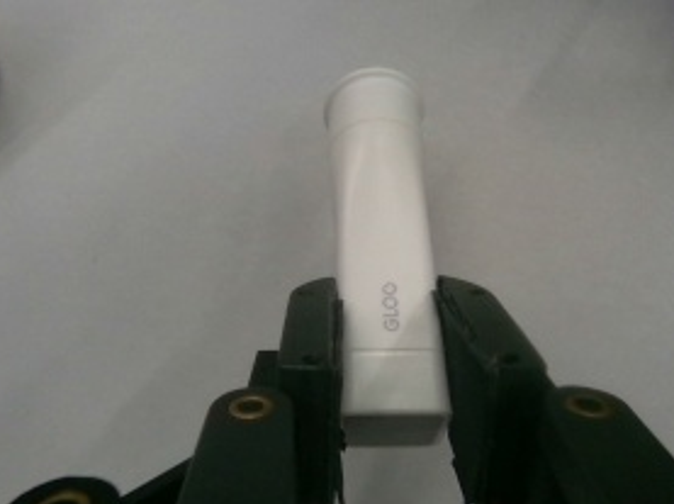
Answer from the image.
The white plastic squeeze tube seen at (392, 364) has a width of 1.7 cm.
